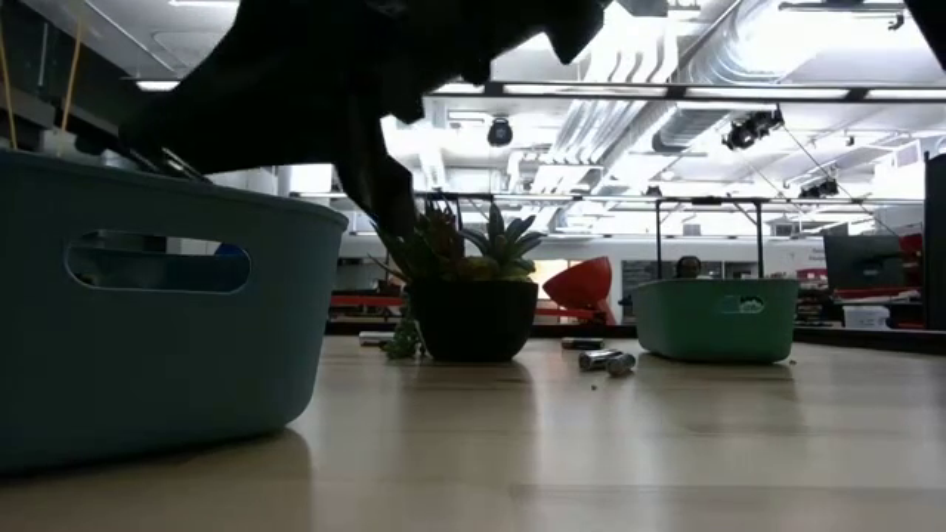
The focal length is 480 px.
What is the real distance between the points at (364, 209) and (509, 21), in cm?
12.1
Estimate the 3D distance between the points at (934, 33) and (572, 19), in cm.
31.0
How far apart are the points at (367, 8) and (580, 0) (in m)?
0.114
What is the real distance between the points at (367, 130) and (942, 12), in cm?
41.9
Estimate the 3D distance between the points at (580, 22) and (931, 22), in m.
0.305
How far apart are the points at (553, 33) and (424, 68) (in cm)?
9.8
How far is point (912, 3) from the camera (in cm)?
35.4
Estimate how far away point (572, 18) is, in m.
0.248
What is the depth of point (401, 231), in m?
0.256
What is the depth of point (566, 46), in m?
0.261
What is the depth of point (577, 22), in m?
0.248
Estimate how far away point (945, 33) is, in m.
0.350
